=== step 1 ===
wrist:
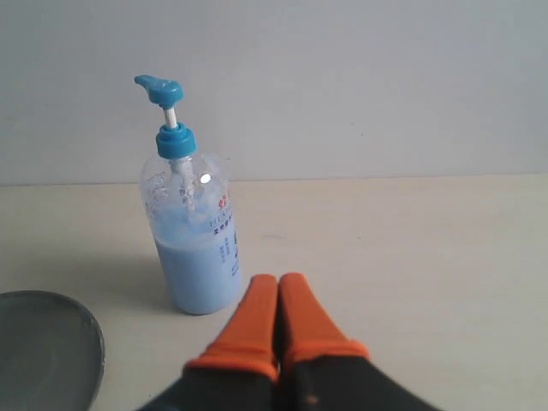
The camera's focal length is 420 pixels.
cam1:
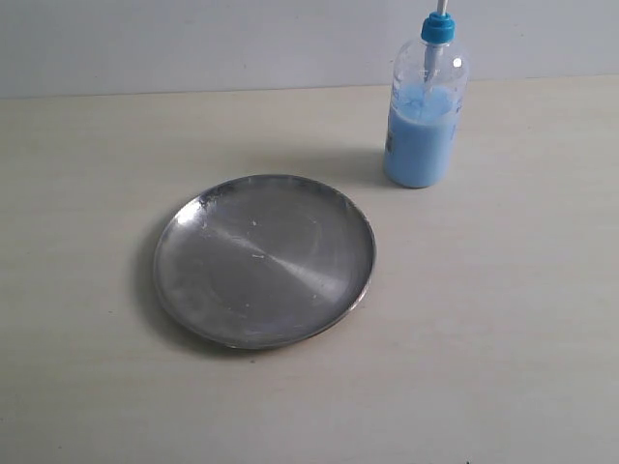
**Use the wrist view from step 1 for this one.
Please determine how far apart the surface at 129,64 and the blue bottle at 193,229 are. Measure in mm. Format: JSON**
{"result_mm": 309}

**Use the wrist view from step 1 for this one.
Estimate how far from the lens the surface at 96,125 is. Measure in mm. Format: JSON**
{"result_mm": 661}

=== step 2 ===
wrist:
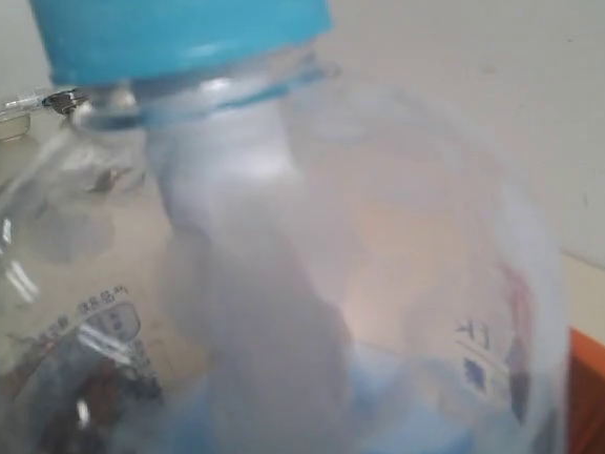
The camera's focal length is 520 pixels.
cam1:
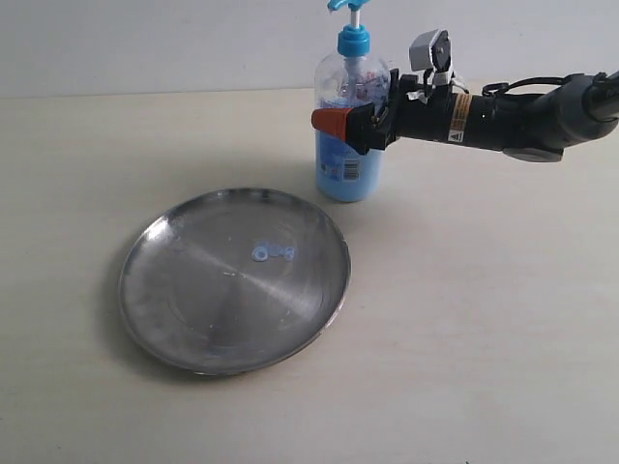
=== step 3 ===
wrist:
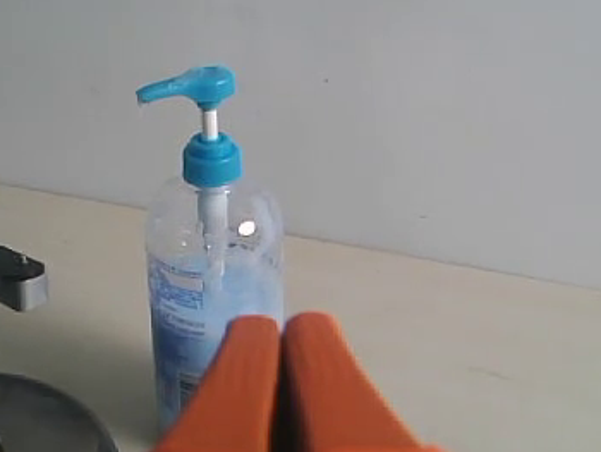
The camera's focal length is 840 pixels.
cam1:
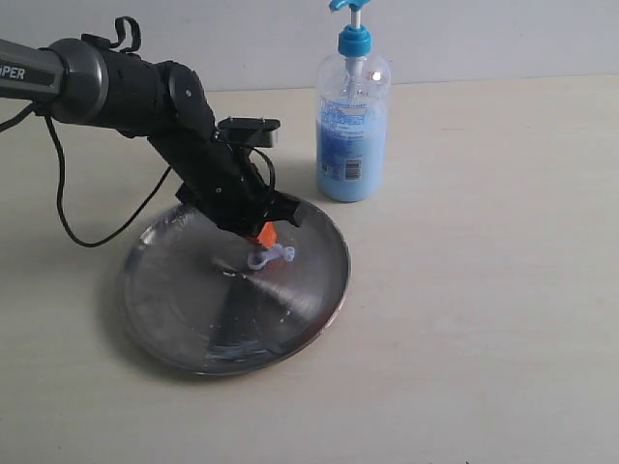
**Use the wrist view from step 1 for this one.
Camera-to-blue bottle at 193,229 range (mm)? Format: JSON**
{"result_mm": 413}

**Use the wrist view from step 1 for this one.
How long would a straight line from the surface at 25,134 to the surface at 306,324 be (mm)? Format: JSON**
{"result_mm": 723}

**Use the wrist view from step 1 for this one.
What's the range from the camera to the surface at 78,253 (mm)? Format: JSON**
{"result_mm": 589}

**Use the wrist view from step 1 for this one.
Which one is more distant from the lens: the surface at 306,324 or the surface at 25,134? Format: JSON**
{"result": "surface at 25,134"}

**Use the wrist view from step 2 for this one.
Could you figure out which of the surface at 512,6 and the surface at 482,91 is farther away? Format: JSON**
{"result": "surface at 482,91"}

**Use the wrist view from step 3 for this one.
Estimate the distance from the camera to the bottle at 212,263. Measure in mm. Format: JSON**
{"result_mm": 510}

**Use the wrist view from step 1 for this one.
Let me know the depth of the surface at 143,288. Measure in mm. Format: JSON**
{"result_mm": 527}

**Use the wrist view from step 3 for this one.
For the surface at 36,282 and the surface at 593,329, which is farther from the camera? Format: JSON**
{"result": "surface at 593,329"}

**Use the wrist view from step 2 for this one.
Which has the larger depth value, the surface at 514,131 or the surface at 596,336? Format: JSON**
{"result": "surface at 514,131"}

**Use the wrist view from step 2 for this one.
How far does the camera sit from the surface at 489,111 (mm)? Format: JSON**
{"result_mm": 387}

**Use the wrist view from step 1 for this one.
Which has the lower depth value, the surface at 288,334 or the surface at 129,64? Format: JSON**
{"result": "surface at 288,334"}

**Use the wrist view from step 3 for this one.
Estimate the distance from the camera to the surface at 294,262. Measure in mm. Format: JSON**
{"result_mm": 795}

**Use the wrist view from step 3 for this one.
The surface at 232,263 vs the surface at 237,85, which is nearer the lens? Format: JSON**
{"result": "surface at 232,263"}

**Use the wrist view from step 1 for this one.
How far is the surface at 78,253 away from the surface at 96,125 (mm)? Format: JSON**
{"result_mm": 201}

